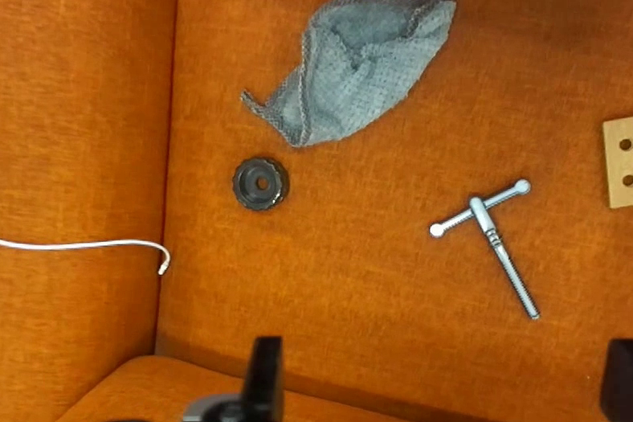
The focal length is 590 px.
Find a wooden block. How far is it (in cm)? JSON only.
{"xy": [628, 165], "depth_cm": 59.8}
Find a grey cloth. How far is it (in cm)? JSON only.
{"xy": [374, 38], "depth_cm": 63.0}
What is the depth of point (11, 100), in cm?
59.4
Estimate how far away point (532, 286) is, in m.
0.66
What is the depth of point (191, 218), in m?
0.74
